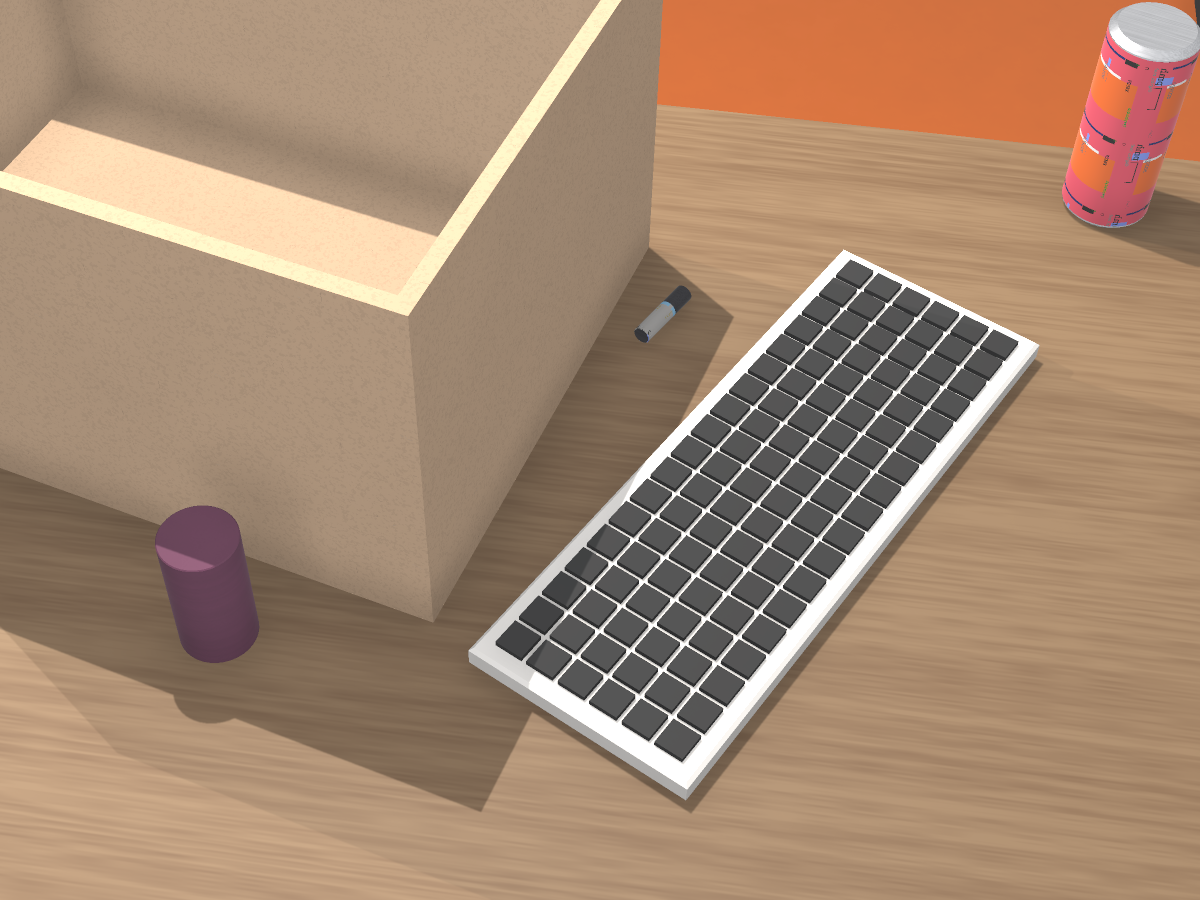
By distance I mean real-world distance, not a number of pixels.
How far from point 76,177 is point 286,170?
129 millimetres

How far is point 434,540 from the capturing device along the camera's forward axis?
888 mm

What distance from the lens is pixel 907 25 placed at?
8.994 ft

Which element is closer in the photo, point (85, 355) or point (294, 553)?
point (85, 355)

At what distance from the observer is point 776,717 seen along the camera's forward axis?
896mm

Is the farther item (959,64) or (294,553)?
(959,64)

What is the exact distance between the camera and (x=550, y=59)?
1.022 m

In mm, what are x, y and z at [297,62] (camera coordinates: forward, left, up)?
(1100, 181, 232)

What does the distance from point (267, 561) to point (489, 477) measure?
0.404 ft

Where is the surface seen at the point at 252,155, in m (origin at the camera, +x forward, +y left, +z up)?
(1.152, 0.218, 0.185)

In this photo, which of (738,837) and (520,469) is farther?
(520,469)

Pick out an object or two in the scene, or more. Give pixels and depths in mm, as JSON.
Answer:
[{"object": "keyboard", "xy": [753, 521], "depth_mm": 953}, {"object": "battery", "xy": [662, 314], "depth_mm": 1059}]

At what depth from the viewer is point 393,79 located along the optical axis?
108.0cm

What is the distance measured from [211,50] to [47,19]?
0.106 m

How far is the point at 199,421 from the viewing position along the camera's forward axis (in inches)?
34.61

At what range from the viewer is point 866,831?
85.7cm

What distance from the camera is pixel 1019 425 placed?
3.357 ft

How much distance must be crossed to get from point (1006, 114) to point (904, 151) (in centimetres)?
151.6
